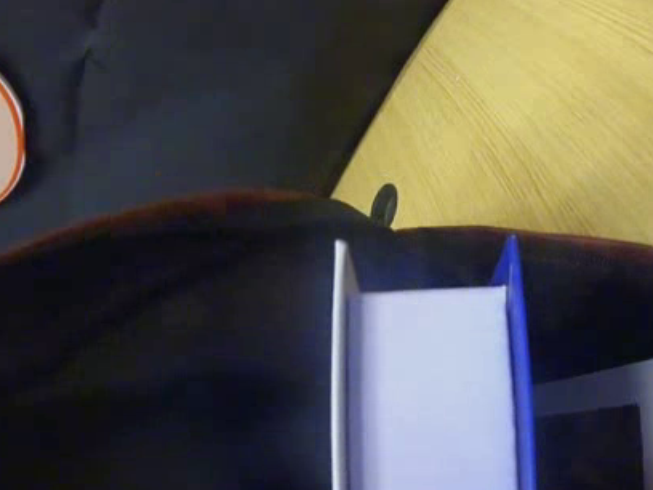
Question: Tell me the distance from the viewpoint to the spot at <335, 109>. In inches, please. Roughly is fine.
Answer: 22

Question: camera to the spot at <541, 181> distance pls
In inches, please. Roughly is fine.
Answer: 12

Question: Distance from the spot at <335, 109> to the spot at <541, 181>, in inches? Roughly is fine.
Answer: 12

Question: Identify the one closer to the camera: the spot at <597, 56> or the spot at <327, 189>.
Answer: spot at <597, 56>

